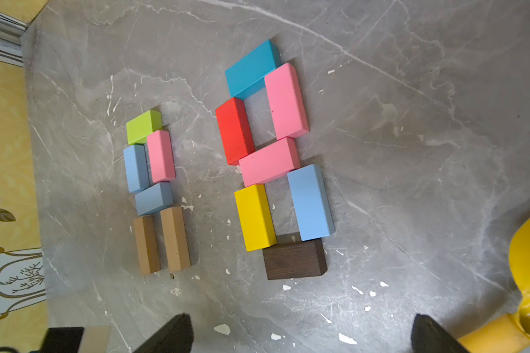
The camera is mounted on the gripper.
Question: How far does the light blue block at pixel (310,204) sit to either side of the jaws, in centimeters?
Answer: 1.1 right

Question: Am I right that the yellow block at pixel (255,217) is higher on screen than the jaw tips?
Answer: yes

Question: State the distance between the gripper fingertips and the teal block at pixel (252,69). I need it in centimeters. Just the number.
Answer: 21.8

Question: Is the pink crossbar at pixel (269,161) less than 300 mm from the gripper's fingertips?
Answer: yes

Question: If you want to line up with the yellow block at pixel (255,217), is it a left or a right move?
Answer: left

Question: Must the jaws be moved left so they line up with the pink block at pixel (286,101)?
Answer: yes

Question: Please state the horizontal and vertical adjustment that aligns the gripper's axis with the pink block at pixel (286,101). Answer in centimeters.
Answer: 1.1 left, then 6.4 up

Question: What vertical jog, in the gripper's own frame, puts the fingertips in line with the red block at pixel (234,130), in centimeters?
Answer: 3.6 up

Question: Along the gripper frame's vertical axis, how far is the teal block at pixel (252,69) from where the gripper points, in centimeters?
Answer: 8.8 up

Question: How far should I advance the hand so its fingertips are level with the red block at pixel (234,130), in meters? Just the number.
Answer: 0.182

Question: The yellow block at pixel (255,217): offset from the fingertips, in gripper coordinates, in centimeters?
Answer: 4.3 left, then 3.6 down, then 13.7 forward

